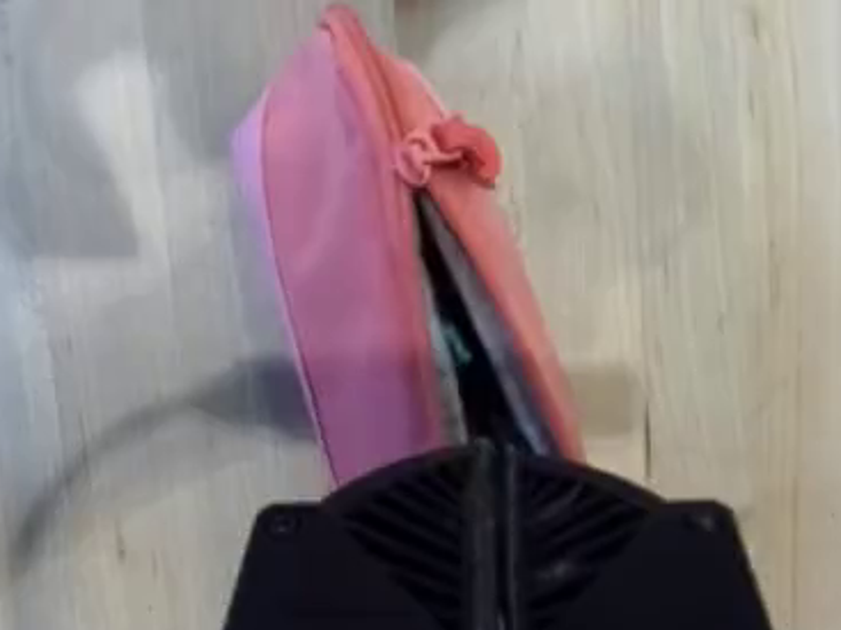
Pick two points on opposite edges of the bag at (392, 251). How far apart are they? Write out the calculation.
Actual span ≈ 7.3 cm
Edge pixels: (281, 285), (503, 219)
Span in pixels = √((503 − 281)² + (285 − 219)²) = 232 px
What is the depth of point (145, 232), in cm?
31.0
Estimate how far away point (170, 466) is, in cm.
31.8
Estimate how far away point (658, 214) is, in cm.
34.1
